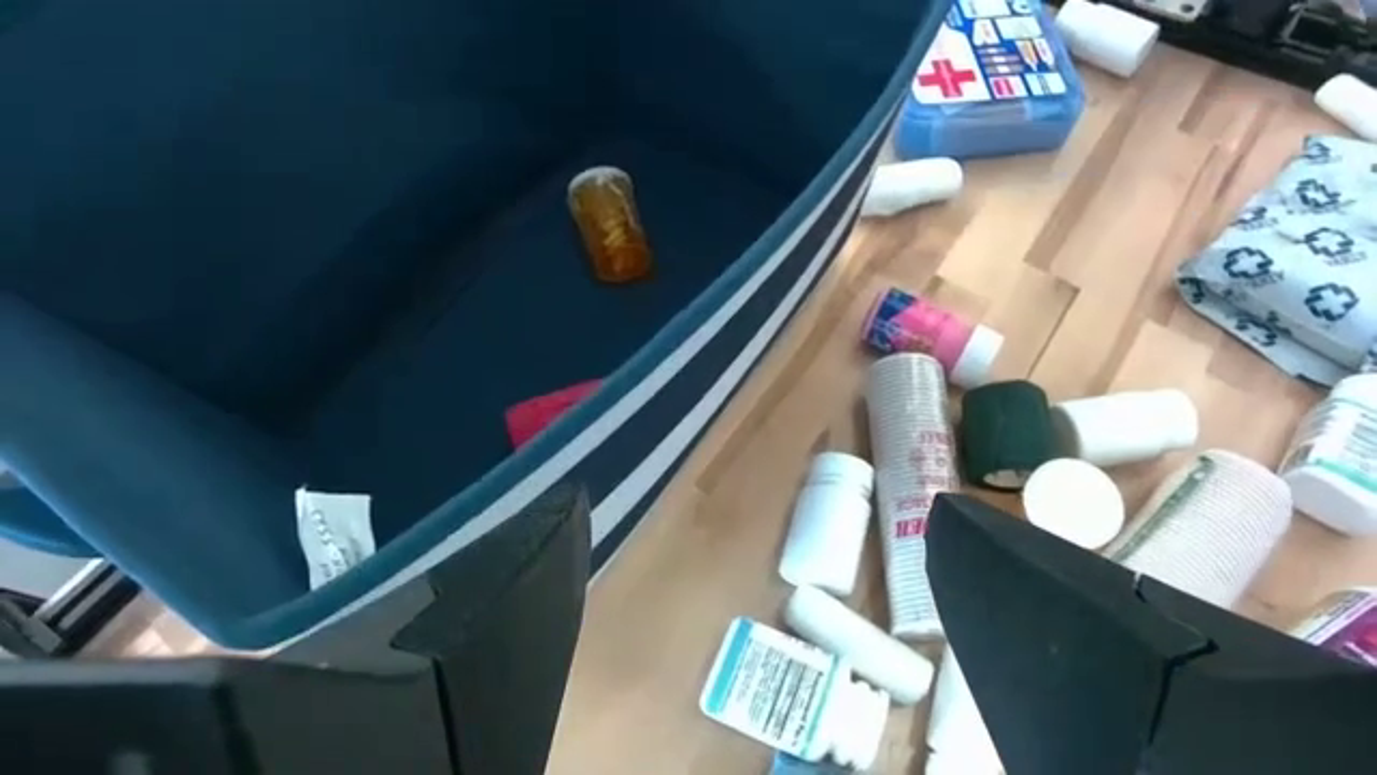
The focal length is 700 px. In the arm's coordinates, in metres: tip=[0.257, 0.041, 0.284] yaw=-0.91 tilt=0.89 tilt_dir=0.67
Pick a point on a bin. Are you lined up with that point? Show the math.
Bin: pixel (325, 283)
Spot straight below the gripper: (729, 714)
Offset right in the picture ≈ -0.230 m
Offset up in the picture ≈ 0.224 m
Picture right, in the arm's axes = (cos(yaw), sin(yaw)) = (cos(-0.91), sin(-0.91)) = (0.614, -0.790)
Picture up, in the arm's axes = (-sin(yaw), cos(yaw)) = (0.790, 0.614)
Move = offset right × picture right + offset up × picture up = -0.230 × (0.614, -0.790) + 0.224 × (0.790, 0.614) = (0.036, 0.319) m
Target = tip + move = (0.257, 0.041) + (0.036, 0.319) = (0.293, 0.360) m
Distance to move = √(0.036² + 0.319²) = 0.321 m
Lined up (within 0.02 m)? 0.321 ≥ 0.02, so no
